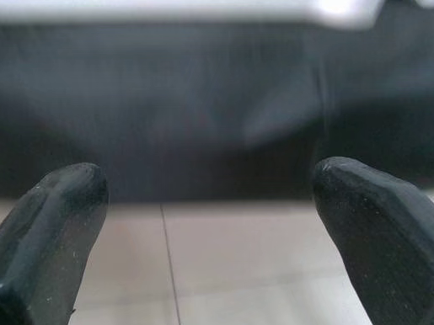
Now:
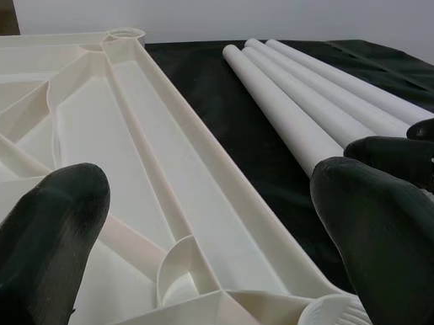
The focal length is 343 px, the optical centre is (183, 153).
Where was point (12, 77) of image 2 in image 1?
out of view
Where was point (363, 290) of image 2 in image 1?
on the gripper
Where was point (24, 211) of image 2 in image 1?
on the gripper
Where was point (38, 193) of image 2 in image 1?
on the gripper
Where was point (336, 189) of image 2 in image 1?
on the gripper
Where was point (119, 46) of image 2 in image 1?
out of view
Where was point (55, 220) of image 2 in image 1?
on the gripper
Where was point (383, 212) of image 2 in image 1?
on the gripper
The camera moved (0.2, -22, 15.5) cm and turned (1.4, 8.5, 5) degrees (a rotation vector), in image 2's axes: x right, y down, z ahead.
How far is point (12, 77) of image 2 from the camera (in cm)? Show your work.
In image 1: out of view, so can't triangulate
Estimated depth ≈ 35.9 cm
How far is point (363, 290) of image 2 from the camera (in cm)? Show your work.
In image 1: it moves with the camera, so can't triangulate
Estimated depth ≈ 7.8 cm
